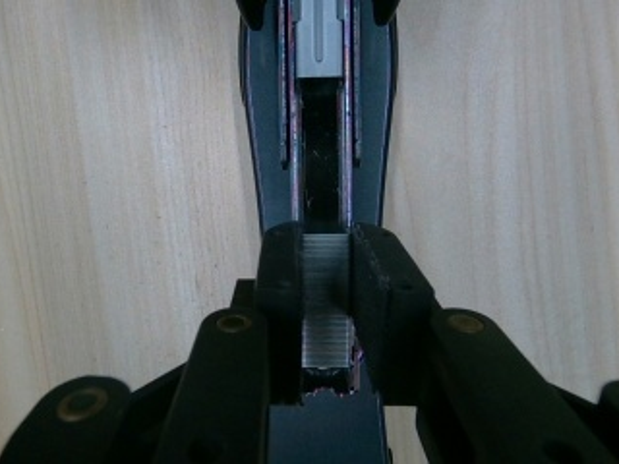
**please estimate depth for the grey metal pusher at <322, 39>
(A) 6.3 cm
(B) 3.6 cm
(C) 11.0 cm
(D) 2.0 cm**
C

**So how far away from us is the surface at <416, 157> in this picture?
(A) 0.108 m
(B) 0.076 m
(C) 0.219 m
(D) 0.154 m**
D

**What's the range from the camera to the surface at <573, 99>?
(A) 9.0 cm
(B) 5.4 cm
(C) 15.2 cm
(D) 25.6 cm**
C

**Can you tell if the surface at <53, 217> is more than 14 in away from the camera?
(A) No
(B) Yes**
A

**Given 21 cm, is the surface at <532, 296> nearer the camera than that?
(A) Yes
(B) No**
A

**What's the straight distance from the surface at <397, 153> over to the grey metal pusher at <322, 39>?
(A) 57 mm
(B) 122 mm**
A

